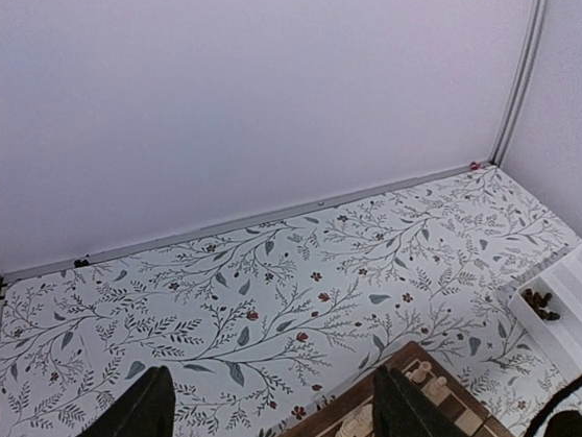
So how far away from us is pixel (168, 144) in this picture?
The depth is 19.4 inches.
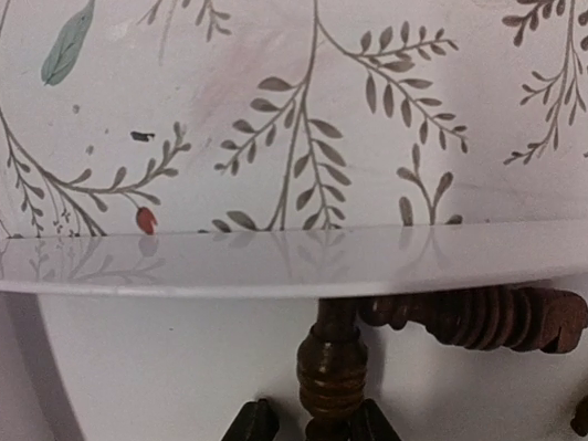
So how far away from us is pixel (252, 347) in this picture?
The depth is 3.6 inches.
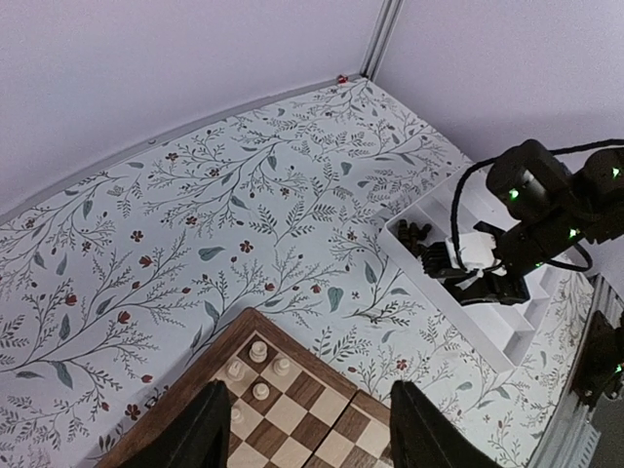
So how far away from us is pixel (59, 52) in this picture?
The depth is 11.3 inches.
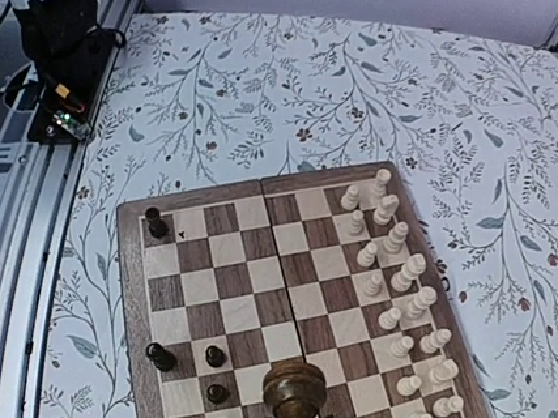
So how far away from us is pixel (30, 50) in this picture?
The depth is 16.7 inches.
